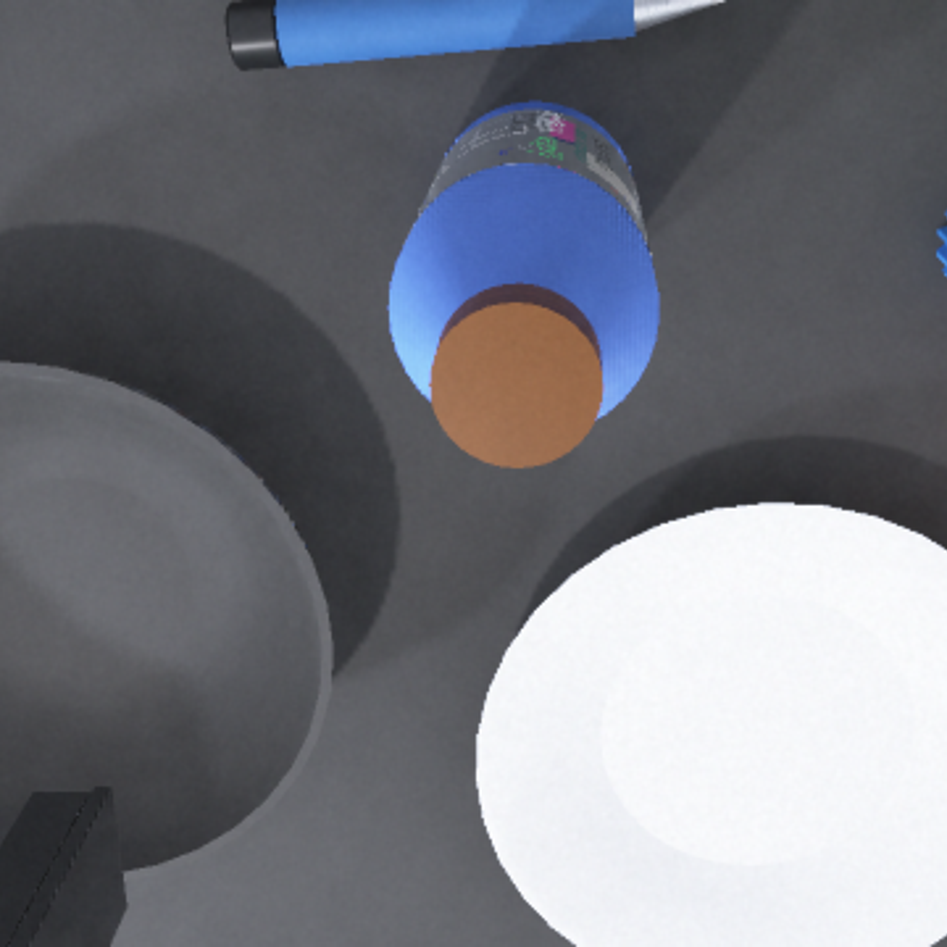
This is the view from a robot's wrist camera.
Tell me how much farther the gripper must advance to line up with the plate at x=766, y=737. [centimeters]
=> 27.5
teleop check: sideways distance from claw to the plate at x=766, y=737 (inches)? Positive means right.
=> 1.9
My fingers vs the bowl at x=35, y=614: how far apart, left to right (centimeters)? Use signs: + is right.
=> -17.2
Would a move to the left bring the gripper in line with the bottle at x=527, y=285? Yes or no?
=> Yes
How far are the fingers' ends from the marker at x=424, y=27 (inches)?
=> 10.6
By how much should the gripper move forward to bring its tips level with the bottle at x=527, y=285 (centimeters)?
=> 13.6
